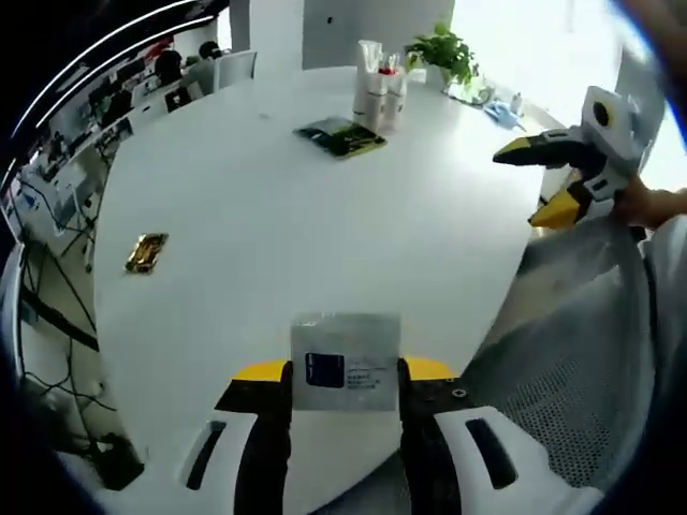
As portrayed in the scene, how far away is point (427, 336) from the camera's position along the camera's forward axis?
7.33 inches

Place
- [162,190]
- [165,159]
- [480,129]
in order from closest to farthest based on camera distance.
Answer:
[162,190] < [165,159] < [480,129]

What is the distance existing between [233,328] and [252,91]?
816 millimetres

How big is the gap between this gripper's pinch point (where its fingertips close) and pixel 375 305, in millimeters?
81

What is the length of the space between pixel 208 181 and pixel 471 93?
1246mm

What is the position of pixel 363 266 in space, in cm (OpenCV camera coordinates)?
(1.5, 0.9, 22.3)

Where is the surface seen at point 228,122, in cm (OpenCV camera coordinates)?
(-28.9, -32.6, 42.5)

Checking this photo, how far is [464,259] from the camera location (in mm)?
238

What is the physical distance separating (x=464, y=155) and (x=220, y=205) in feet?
1.470

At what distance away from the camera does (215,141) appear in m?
0.368

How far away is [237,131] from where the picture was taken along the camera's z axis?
389 millimetres

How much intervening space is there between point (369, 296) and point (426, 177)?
0.725ft

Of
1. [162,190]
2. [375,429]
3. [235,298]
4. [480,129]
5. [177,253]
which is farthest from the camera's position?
[480,129]

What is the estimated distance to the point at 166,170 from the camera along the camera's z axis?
0.314m

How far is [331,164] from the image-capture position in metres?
0.318

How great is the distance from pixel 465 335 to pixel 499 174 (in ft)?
1.194

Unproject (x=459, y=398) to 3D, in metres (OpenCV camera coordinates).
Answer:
(0.041, 0.051, 0.064)

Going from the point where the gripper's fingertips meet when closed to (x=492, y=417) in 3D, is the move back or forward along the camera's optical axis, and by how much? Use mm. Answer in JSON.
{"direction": "back", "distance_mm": 75}

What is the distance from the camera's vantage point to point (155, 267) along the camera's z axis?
0.200m

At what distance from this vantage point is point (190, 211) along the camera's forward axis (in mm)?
252

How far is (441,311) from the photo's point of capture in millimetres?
200

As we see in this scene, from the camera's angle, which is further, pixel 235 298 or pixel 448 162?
pixel 448 162

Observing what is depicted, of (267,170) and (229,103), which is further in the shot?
(229,103)

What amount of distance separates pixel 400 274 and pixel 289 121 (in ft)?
1.315

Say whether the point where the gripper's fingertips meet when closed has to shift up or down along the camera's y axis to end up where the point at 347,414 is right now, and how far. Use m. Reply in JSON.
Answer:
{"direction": "down", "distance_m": 0.071}

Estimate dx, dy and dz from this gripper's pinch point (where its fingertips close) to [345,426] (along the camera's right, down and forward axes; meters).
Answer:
(0.001, 0.079, 0.016)
